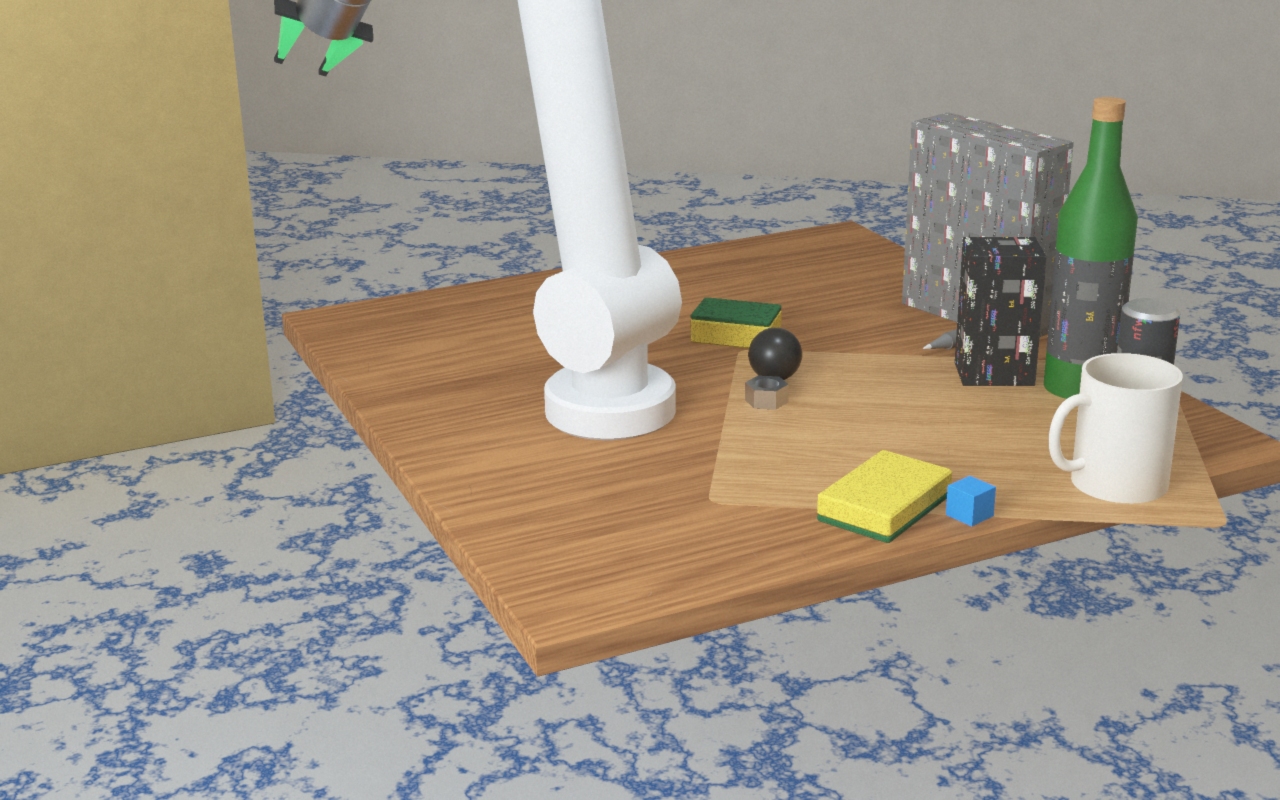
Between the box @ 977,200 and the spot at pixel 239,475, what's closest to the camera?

That would be the box @ 977,200.

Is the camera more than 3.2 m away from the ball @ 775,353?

no

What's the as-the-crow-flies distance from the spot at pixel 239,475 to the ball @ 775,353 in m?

Close to 1.87 m.

